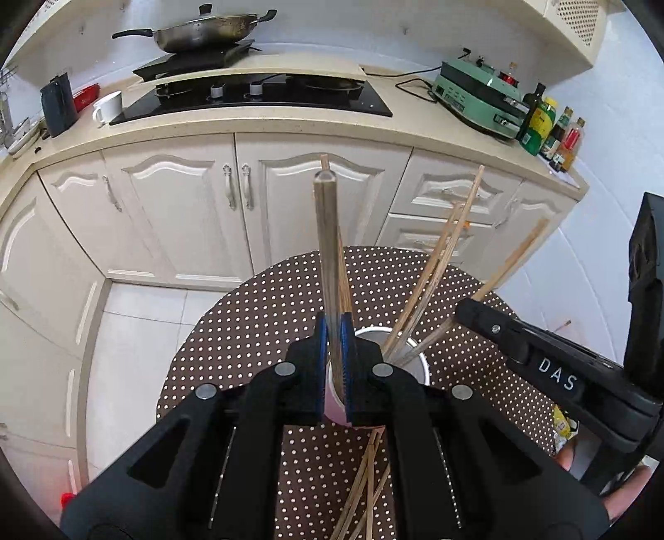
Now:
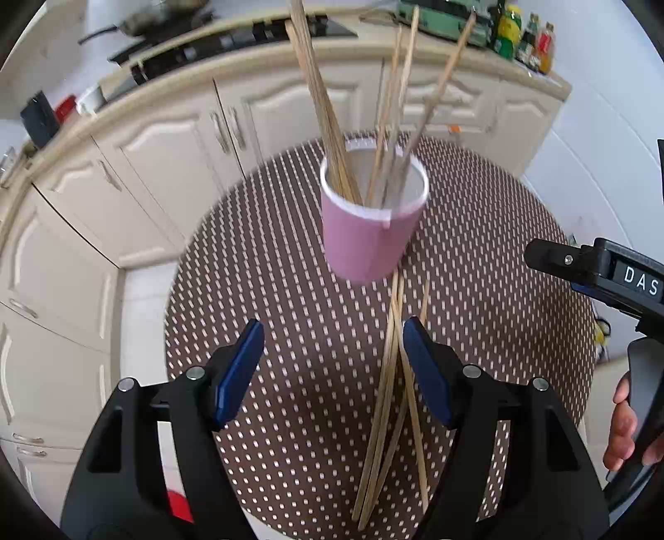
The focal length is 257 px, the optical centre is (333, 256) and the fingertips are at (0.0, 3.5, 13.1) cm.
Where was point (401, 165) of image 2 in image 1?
[408, 358]
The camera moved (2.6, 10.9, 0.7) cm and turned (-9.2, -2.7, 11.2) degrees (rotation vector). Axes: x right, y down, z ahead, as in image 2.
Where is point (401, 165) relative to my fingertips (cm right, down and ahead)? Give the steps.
Same point in image 1: (408, 358)
Lens distortion: too large to triangulate
Estimated depth ~ 19.2 cm
Right of the camera ~ 5.5 cm
Down from the camera ~ -7.3 cm
Offset = (right, down, depth) - fingertips = (5.5, -7.3, 19.2) - (0.0, 3.5, 13.1) = (5.5, -10.8, 6.1) cm
Is that point where the fingertips would close? no
